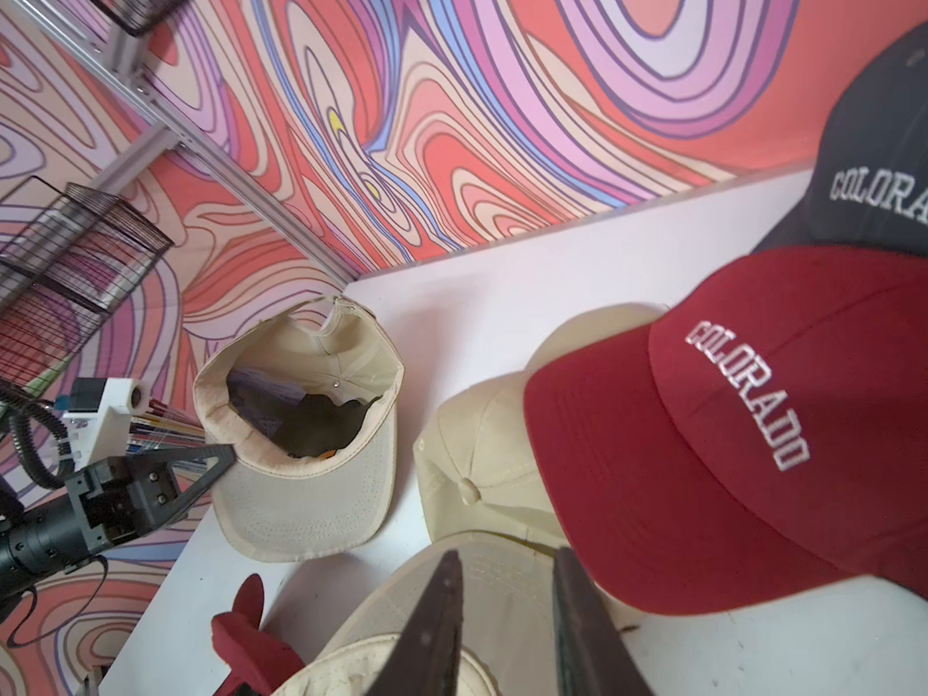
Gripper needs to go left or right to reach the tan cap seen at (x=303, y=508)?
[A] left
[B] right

A

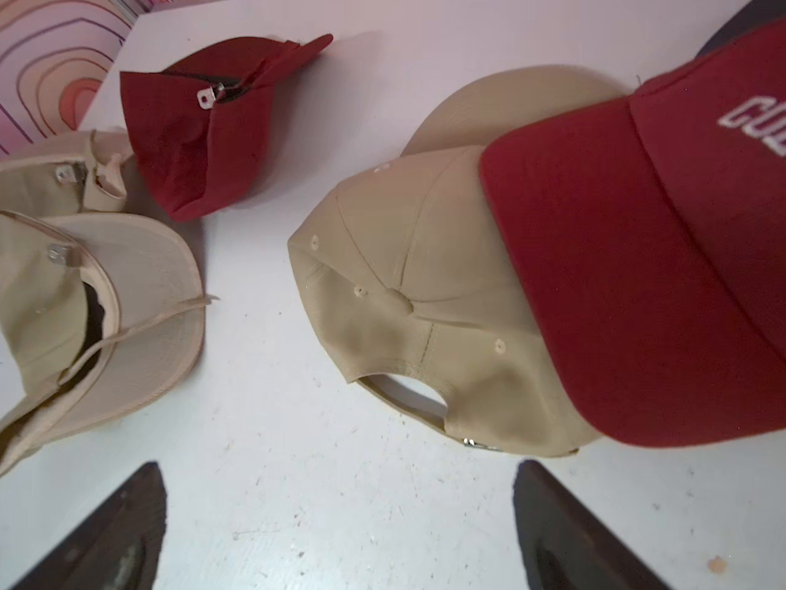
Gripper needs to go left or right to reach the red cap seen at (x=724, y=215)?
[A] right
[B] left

A

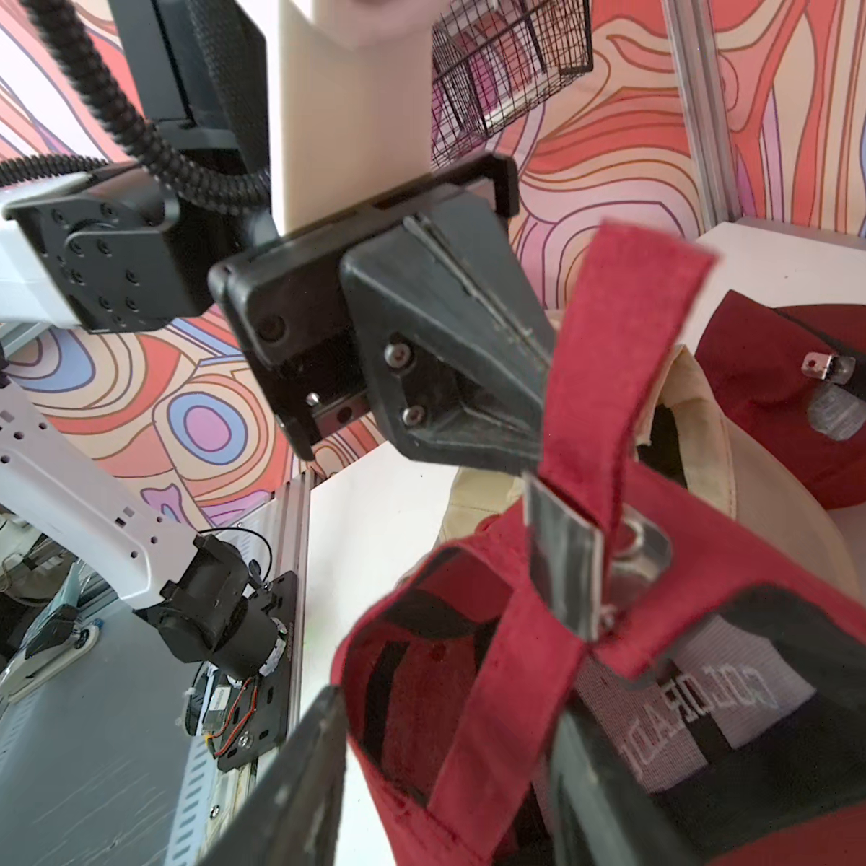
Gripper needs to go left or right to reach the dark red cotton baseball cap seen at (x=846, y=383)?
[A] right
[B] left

A

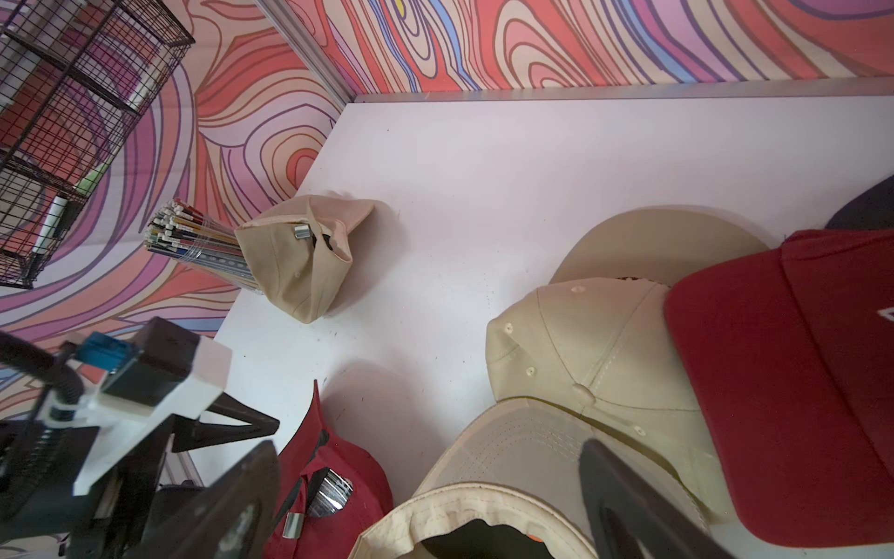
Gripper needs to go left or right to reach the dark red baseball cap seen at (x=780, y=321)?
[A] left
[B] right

B

